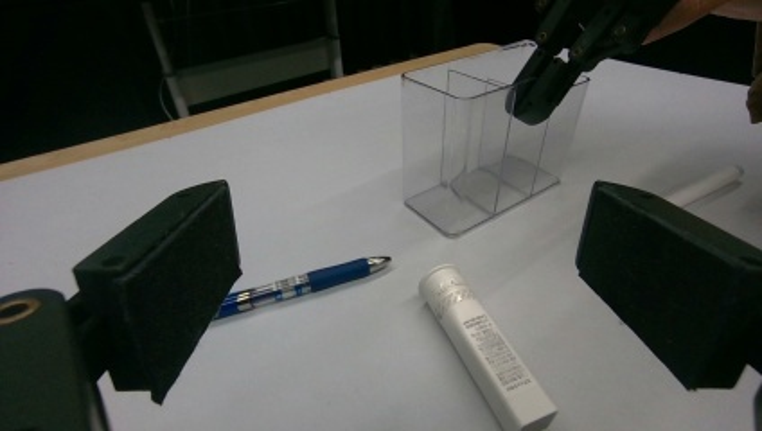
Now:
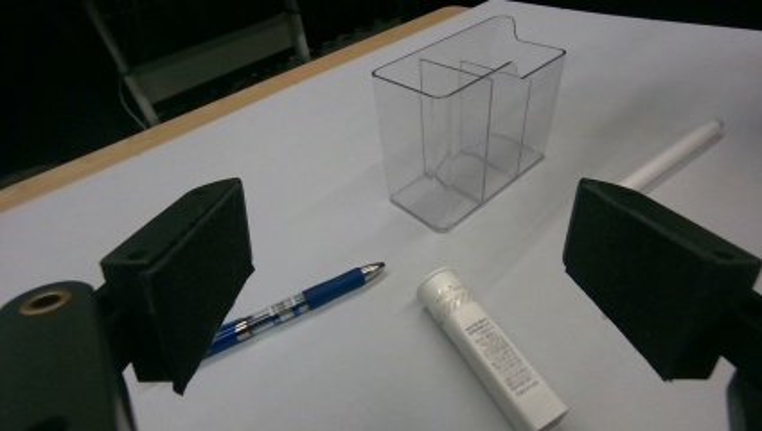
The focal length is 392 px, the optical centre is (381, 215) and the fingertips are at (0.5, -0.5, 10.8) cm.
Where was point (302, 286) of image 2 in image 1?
[307, 269]
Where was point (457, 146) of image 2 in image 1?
[474, 164]
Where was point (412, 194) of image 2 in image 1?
[426, 200]
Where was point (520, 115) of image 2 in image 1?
[538, 139]
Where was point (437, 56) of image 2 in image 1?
[465, 69]
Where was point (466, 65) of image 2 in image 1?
[492, 81]
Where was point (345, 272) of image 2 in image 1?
[352, 260]
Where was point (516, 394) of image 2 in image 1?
[506, 389]
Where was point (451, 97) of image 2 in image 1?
[476, 101]
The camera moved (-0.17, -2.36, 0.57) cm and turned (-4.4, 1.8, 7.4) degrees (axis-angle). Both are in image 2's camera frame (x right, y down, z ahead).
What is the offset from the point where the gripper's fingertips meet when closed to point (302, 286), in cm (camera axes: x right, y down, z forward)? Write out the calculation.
In image 1: (307, 269)
Lens distortion: small
Corrected for the turn = (307, 269) rotated by (4.4, -1.8, -7.4) degrees = (301, 249)
Parallax in y = 249 - 286 = -37 px
Pixels from centre = 249 - 215 = 34 px
Depth = (focal length × move down - pixels from centre × move ahead) / parallax = (392 × (-2.36) - 34 × 0.57) / (-37) = (-925.12 - 19.38) / (-37) = -944.5 / (-37) = 25.5 cm
Right of the camera = (x - centre x) × depth / focal length = (302 - 381) × 25.5 / 392 = -5.1 cm
Down from the camera = (y - centre y) × depth / focal length = (286 - 215) × 25.5 / 392 = 4.6 cm
Offset = (right, down, depth) - fingertips = (-5.1, 4.6, 25.5) - (0.5, -0.5, 10.8) = (-5.6, 5.1, 14.7) cm
Is that point where the fingertips would close? no
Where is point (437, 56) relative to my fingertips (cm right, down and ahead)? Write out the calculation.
In image 1: (465, 69)
Lens distortion: small
Corrected for the turn = (465, 69) rotated by (4.4, -1.8, -7.4) degrees = (433, 25)
Parallax in y = 25 - 56 = -31 px
Pixels from centre = 25 - 215 = -190 px
Depth = (focal length × move down - pixels from centre × move ahead) / parallax = (392 × (-2.36) - (-190) × 0.57) / (-31) = (-925.12 - (-108.3)) / (-31) = -816.82 / (-31) = 26.3 cm
Right of the camera = (x - centre x) × depth / focal length = (437 - 381) × 26.3 / 392 = 3.8 cm
Down from the camera = (y - centre y) × depth / focal length = (56 - 215) × 26.3 / 392 = -10.7 cm
Offset = (right, down, depth) - fingertips = (3.8, -10.7, 26.3) - (0.5, -0.5, 10.8) = (3.3, -10.2, 15.5) cm
Is that point where the fingertips would close? no
